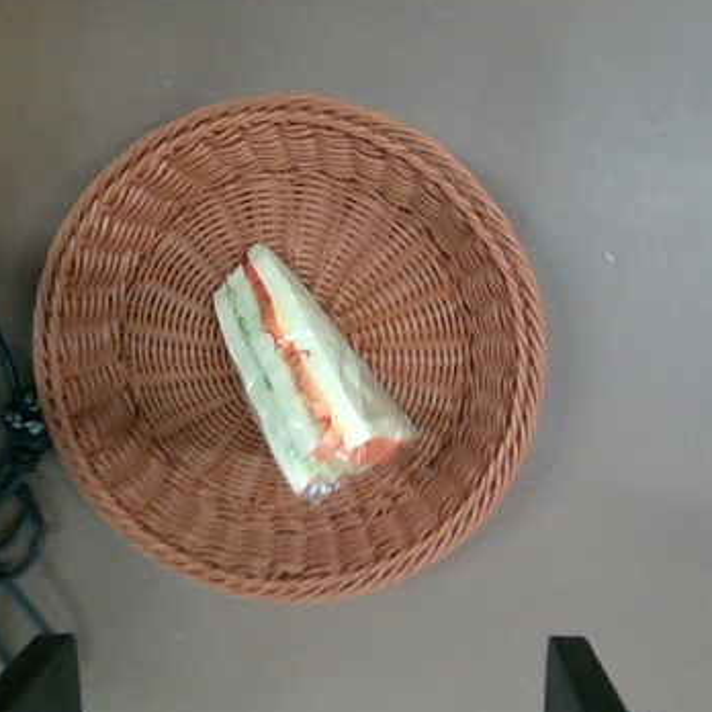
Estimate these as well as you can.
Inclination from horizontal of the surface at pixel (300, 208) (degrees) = 9
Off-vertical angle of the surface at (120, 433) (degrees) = 30
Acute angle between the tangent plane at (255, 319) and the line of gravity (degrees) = 43
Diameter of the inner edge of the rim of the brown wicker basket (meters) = 0.272
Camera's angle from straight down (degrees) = 11
